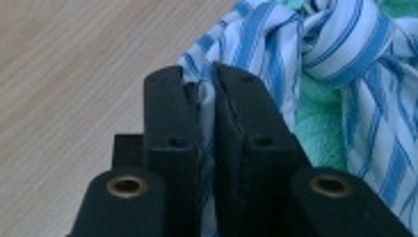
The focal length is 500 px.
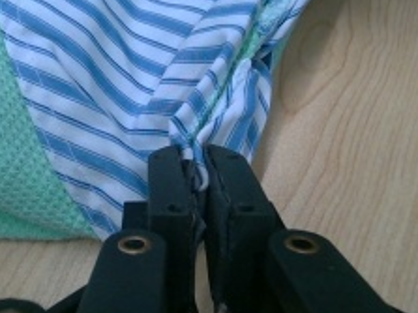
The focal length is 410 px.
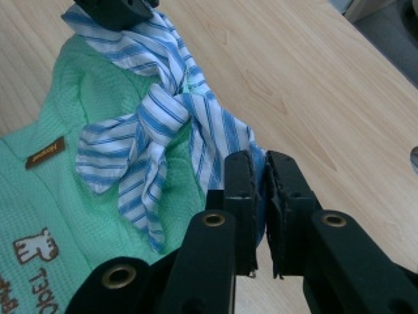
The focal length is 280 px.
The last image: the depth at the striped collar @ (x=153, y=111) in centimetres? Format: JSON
{"value_cm": 10.3}
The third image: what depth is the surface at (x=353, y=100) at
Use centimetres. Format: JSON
{"value_cm": 30.0}
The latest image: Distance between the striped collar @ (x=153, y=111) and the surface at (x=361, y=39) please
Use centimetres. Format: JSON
{"value_cm": 35.4}
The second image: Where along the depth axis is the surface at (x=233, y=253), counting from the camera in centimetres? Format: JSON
{"value_cm": 7.7}
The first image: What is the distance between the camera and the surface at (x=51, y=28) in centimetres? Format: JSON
{"value_cm": 21.1}
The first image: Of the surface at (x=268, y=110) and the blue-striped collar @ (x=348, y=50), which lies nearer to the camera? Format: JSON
{"value": "surface at (x=268, y=110)"}
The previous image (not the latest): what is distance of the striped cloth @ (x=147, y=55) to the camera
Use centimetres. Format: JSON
{"value_cm": 13.3}
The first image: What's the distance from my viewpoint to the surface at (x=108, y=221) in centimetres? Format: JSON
{"value_cm": 6.4}
